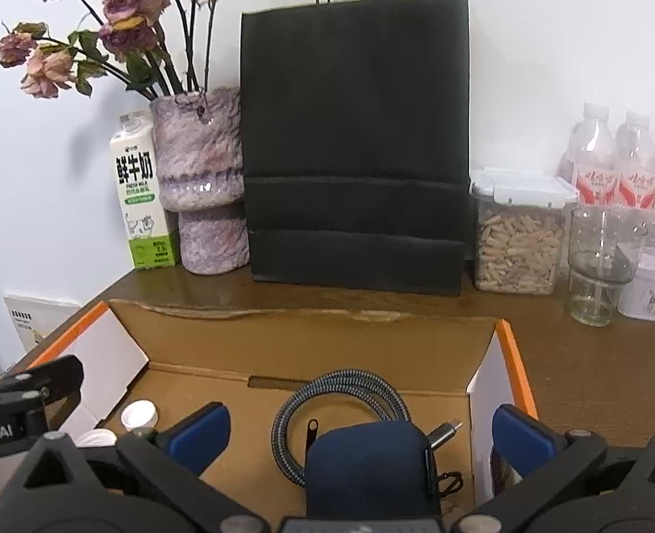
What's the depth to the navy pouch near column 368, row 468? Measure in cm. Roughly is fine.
19cm
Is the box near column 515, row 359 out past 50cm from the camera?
no
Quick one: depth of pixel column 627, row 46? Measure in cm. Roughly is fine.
35cm
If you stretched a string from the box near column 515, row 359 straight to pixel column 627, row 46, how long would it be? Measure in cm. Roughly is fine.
45cm
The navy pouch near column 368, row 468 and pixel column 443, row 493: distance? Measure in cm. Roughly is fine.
6cm
